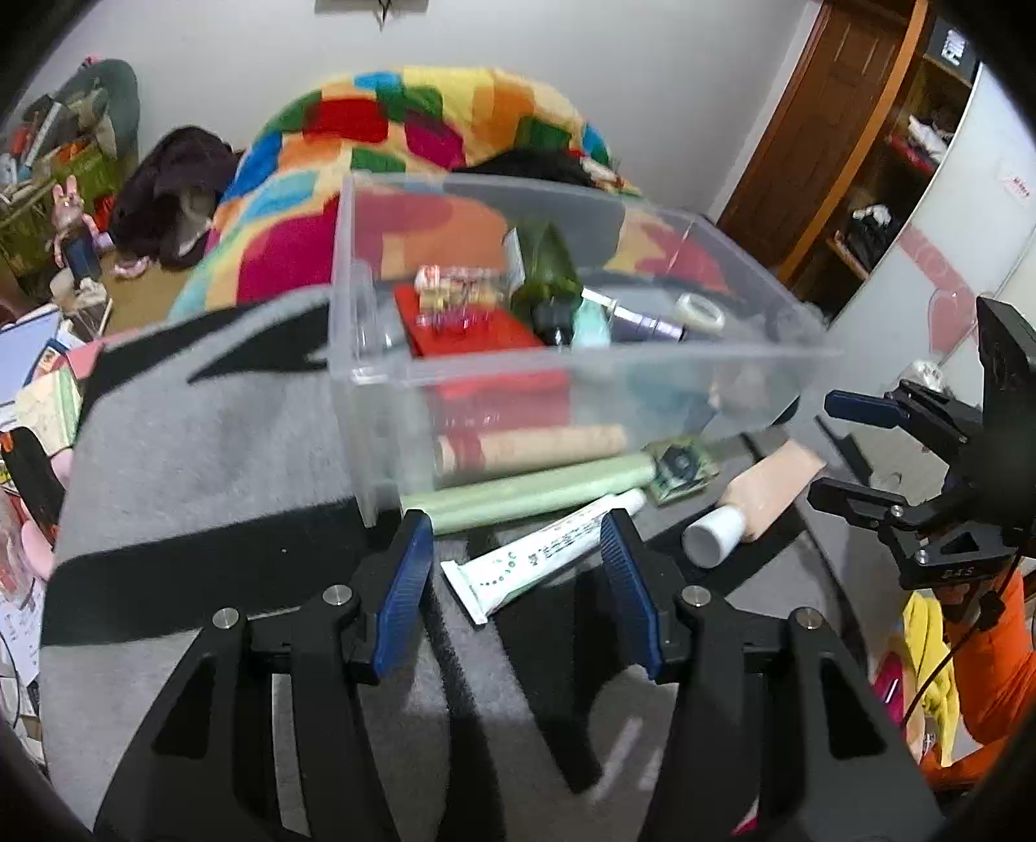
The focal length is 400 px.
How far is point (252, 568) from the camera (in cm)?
11.0
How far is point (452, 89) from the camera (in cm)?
59.1
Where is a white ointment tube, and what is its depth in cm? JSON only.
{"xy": [491, 580], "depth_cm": 12.1}
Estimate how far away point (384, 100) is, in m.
0.538
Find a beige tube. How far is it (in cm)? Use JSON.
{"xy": [775, 480], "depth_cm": 17.0}
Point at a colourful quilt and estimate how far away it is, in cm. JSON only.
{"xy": [412, 118], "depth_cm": 57.1}
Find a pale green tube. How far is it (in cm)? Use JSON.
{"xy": [526, 495], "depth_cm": 14.2}
